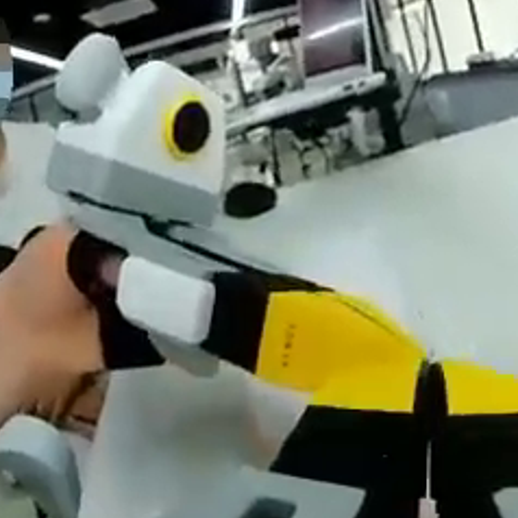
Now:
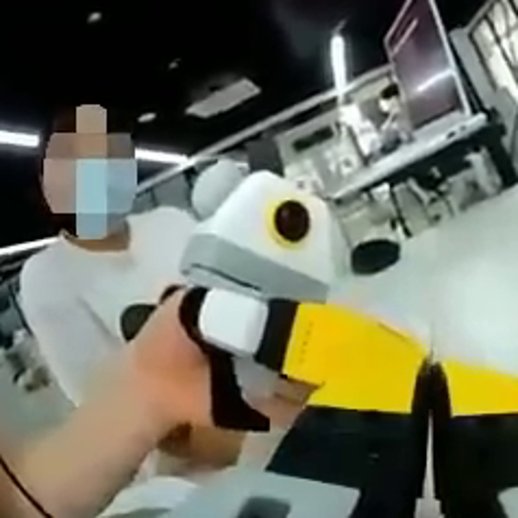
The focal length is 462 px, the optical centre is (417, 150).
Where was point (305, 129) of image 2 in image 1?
[191, 56]
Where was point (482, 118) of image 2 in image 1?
[381, 77]
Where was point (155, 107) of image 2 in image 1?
[51, 9]
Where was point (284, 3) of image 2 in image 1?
out of view
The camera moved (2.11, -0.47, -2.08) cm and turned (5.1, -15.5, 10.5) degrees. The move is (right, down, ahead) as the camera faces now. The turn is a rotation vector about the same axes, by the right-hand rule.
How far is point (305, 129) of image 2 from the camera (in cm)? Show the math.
Same point in image 1: (191, 56)
Lens distortion: too large to triangulate
Depth by eye ≈ 586.2 cm
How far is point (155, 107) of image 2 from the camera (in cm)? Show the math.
Same point in image 1: (51, 9)
Lens distortion: too large to triangulate
Depth by eye ≈ 483.4 cm
